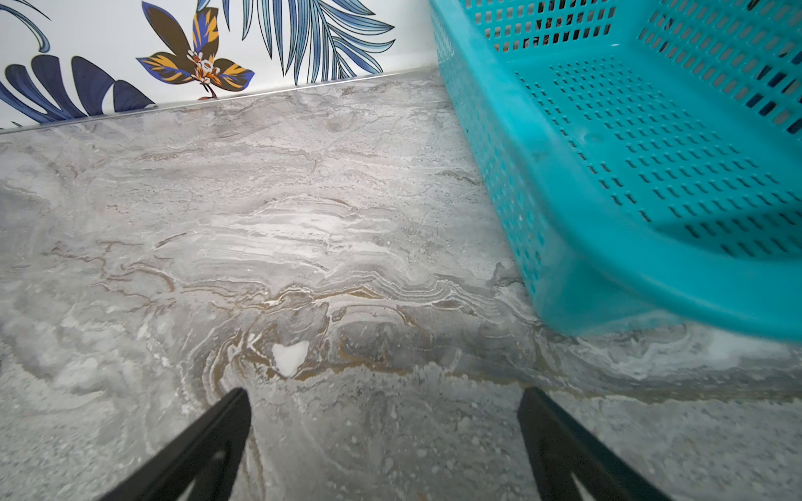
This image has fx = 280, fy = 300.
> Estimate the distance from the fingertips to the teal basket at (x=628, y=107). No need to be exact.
31 cm
